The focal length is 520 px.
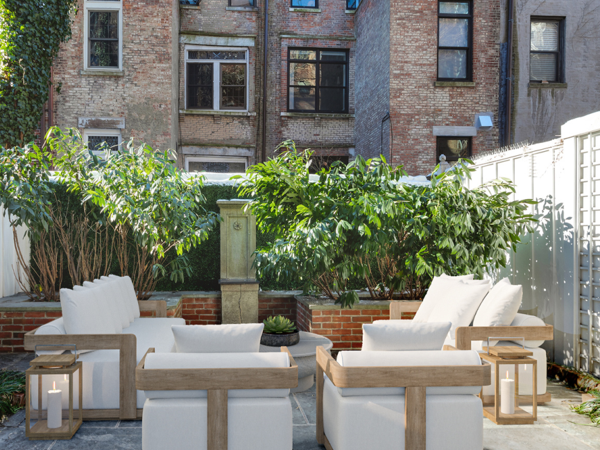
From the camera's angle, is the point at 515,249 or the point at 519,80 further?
the point at 519,80

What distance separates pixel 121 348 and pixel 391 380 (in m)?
1.97

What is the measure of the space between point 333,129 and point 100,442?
1081 centimetres

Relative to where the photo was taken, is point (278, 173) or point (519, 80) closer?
point (278, 173)

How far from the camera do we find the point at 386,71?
38.0ft

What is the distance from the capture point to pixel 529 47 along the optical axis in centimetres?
1212

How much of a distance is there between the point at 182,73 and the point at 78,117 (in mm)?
2804

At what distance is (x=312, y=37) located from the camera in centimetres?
1306

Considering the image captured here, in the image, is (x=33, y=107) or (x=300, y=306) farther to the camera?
(x=33, y=107)

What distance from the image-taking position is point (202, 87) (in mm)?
12532

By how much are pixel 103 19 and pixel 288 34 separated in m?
4.42

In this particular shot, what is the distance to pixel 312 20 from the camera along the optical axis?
43.0 ft

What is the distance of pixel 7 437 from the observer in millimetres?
3337

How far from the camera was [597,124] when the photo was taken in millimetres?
5038

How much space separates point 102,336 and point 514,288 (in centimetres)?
332

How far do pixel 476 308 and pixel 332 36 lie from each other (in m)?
10.2

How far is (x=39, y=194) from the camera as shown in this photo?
18.4 feet

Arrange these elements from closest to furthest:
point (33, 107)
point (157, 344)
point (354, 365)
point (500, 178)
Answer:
point (354, 365)
point (157, 344)
point (500, 178)
point (33, 107)

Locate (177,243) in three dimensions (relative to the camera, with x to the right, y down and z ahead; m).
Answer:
(-1.45, 0.21, 5.96)

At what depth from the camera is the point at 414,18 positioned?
37.7 feet

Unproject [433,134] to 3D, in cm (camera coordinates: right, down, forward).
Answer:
(284, -196, 1167)

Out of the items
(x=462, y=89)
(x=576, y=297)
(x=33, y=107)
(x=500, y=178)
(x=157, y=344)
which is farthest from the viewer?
(x=462, y=89)

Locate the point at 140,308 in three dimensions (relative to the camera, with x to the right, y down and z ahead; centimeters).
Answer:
(-179, 93, 559)
